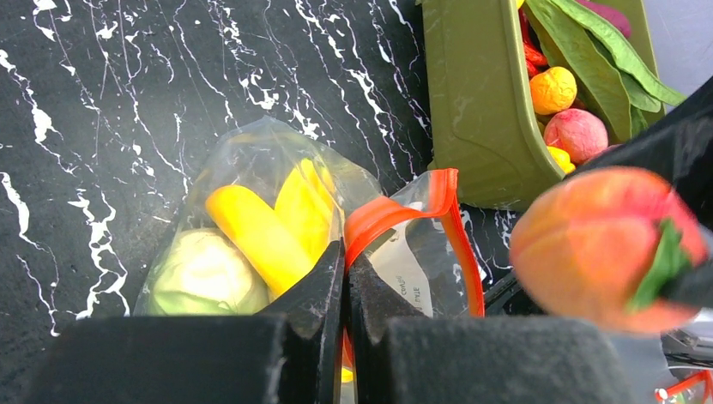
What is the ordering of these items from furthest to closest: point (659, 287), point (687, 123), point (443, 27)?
point (443, 27), point (687, 123), point (659, 287)

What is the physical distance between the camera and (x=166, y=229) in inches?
12.49

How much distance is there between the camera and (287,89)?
0.402m

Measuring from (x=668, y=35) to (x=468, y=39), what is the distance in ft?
1.234

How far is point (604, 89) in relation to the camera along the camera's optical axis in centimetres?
44.0

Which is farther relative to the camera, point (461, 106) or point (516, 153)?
point (461, 106)

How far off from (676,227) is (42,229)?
384 millimetres

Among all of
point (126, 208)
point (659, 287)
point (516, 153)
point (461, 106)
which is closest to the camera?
point (659, 287)

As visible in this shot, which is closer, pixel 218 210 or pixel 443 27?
pixel 218 210

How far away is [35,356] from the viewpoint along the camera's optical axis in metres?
0.032

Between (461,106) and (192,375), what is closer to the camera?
(192,375)

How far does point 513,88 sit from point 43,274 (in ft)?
1.364

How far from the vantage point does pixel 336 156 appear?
0.404 metres

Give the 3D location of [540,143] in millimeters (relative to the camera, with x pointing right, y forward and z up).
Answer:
(159, 321, 50)

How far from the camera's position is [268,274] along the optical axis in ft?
0.815

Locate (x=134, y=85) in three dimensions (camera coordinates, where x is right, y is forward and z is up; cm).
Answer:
(-19.9, 32.8, 10.5)

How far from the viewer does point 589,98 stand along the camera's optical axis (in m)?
0.461

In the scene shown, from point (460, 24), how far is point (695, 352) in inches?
28.10

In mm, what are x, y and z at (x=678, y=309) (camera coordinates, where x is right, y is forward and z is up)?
(118, 135, -39)

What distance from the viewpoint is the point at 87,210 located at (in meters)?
0.292

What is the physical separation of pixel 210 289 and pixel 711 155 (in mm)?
290

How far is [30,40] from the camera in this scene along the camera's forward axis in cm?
29.6

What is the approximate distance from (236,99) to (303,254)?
0.200m
